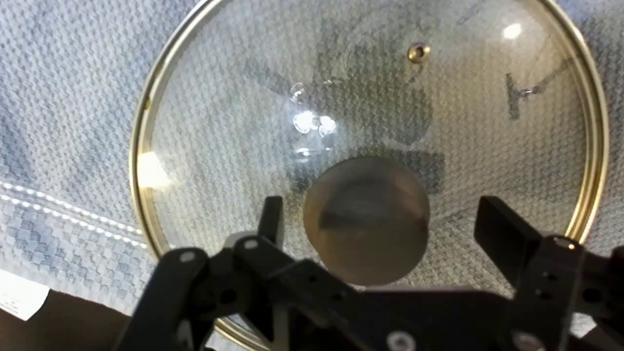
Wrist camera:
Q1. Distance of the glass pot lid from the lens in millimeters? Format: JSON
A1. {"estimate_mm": 195}

